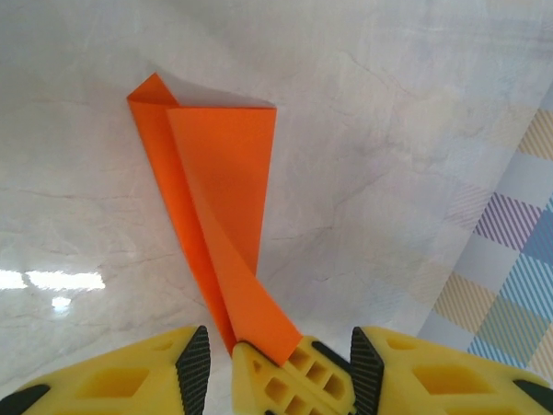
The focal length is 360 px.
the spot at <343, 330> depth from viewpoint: 15 in
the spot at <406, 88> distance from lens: 11 in
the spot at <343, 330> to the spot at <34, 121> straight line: 14 in
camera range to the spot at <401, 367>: 3 in
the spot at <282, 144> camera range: 8 in
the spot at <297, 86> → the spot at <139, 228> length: 4 in
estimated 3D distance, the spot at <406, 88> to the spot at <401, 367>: 10 in
